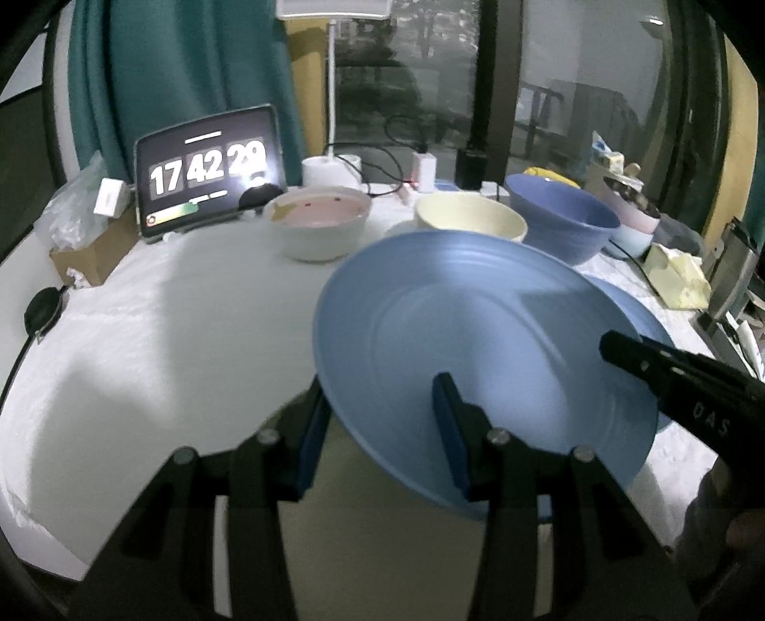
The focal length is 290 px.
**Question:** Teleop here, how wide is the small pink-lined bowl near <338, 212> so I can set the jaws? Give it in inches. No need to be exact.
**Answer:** 4

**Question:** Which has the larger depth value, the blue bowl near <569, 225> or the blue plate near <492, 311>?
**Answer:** blue bowl

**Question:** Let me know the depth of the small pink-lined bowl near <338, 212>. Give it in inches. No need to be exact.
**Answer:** 14

